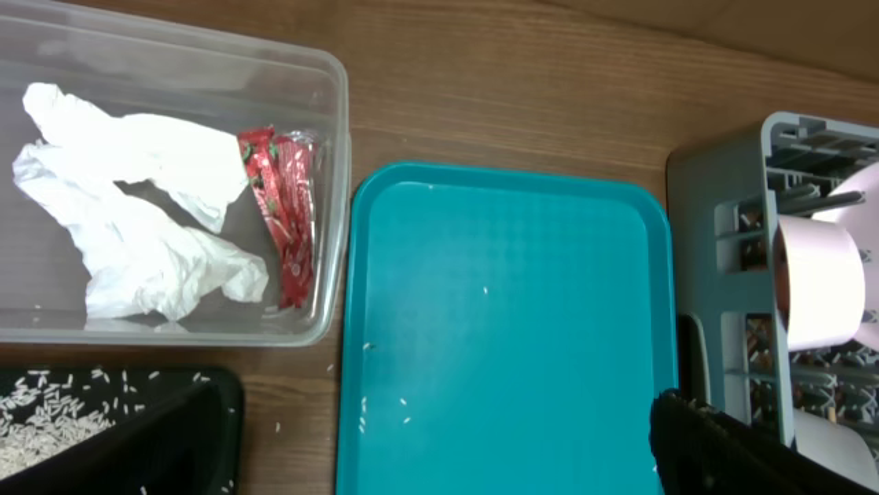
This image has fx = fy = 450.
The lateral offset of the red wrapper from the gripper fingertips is 12.1 cm left.
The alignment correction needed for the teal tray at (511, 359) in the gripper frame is 6.1 cm right and 18.4 cm down.
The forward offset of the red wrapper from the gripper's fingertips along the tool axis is 25.9 cm.
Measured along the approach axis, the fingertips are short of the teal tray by 23.4 cm.
